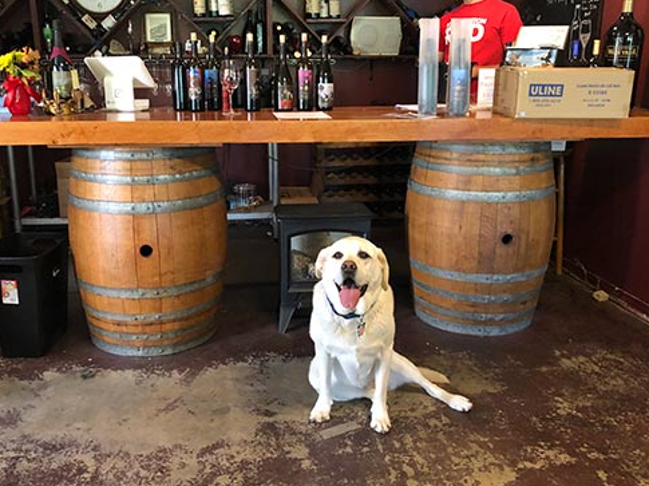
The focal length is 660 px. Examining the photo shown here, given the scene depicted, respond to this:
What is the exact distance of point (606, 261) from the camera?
3547 millimetres

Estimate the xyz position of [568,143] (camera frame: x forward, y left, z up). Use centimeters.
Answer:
(380, -139, 57)

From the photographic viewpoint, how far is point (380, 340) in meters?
2.19

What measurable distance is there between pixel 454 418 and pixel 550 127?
1.22 metres

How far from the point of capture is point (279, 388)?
8.25 ft

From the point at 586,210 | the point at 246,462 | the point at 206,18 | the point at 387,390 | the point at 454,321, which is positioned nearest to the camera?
the point at 246,462

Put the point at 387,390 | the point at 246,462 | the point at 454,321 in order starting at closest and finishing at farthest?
1. the point at 246,462
2. the point at 387,390
3. the point at 454,321

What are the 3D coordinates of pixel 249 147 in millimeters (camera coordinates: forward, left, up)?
(5172, 591, 748)

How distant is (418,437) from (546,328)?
3.90ft

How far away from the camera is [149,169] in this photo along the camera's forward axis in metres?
2.56

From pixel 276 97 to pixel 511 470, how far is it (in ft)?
6.02

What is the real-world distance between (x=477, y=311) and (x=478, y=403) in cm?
65

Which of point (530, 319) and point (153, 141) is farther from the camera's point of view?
point (530, 319)

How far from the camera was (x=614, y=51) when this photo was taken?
312 centimetres

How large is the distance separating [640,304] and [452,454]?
1684 mm

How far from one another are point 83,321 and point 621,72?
8.53 feet

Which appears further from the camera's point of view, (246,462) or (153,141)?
(153,141)

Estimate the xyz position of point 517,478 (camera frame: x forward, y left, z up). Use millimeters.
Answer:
(1985, -573, -701)

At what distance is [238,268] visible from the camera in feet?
13.1

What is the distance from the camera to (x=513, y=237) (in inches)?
112

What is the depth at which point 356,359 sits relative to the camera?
2.20 m

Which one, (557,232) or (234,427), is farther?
(557,232)

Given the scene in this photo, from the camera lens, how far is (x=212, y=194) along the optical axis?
8.97 ft
